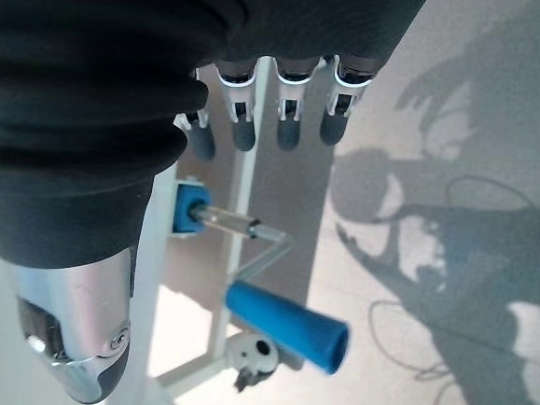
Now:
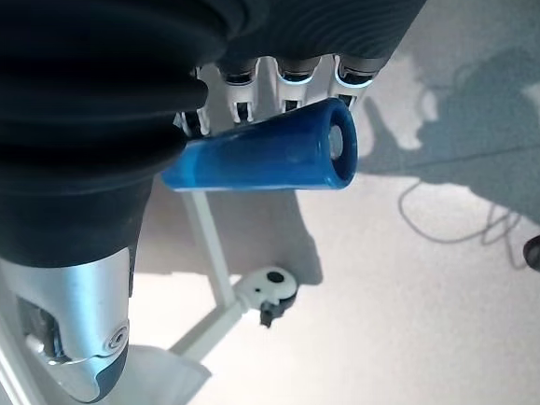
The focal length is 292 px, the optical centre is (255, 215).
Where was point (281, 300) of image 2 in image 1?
[259, 372]
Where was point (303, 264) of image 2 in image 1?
[289, 352]
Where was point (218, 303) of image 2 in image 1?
[208, 351]
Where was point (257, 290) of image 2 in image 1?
[244, 354]
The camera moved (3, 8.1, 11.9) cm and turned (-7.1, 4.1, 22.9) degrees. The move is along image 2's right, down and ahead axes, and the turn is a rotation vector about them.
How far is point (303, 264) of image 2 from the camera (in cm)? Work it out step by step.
Match in image 1: (289, 352)
Lens distortion: small
With the camera's turn undone = (289, 352) rotated by (7.1, -4.1, -22.9) degrees = (308, 291)
Parallax in y = 291 − 264 = 27 px
Pixels from centre = 291 − 215 = 76 px
Depth = (focal length × move down − pixels from centre × move ahead) / parallax = (292 × 8.1 − 76 × 11.9) / 27 = (2365.2 − 904.4) / 27 = 1460.8 / 27 = 54.1 cm
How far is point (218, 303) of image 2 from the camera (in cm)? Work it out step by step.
Match in image 1: (208, 351)
Lens distortion: small
With the camera's turn undone = (208, 351) rotated by (7.1, -4.1, -22.9) degrees = (237, 322)
Parallax in x = 237 − 218 = 19 px
Pixels from centre = 237 − 255 = -18 px
Depth = (focal length × move right − pixels from centre × move ahead) / parallax = (292 × 3 − (-18) × 11.9) / 19 = (876 − (-214.2)) / 19 = 1090.2 / 19 = 57.4 cm
